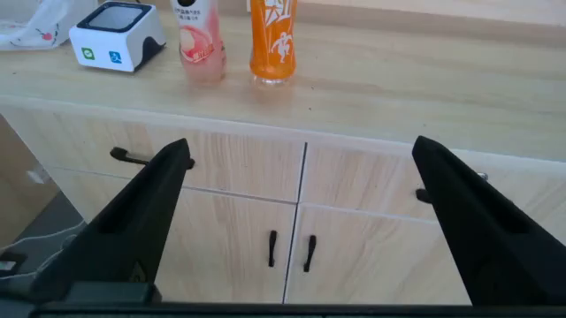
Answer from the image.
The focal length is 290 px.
The distance from the camera to point x=215, y=246 is 64.8cm.
The pink drink bottle located at x=199, y=40 appears at a camera distance of 38.4cm.
From where the picture was taken, the orange drink bottle located at x=271, y=40 is about 37.9cm away.
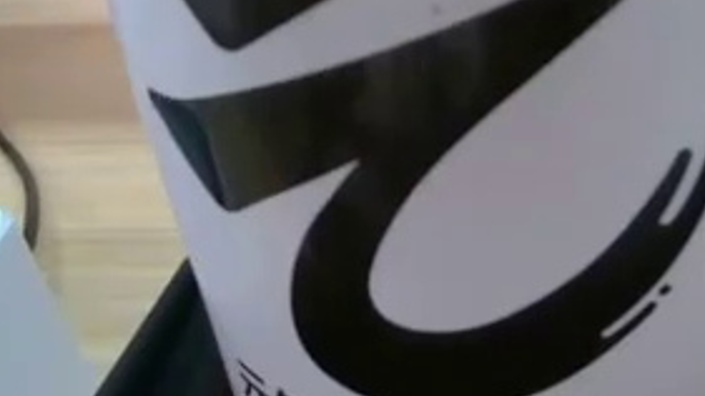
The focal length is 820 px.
The distance from the camera to point x=666, y=294 is 6.4cm.
The bottle located at x=462, y=176 appears at a camera distance of 5.8cm.
From where the picture was taken, point x=96, y=259 is about 29.6cm away.
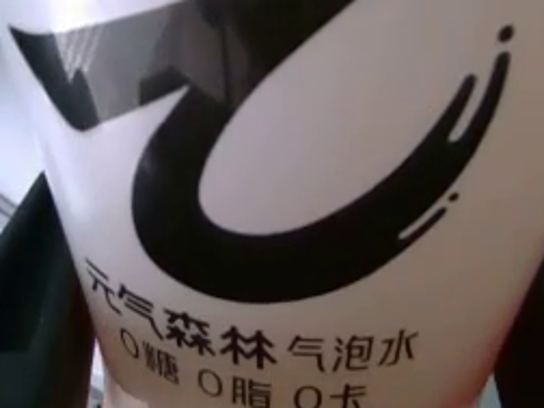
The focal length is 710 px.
The distance from the camera to the bottle located at x=268, y=102 is 5.8cm.
Point x=204, y=311 appears at a camera distance of 7.3cm.
From where the picture was taken, point x=201, y=262 is about 6.9cm away.
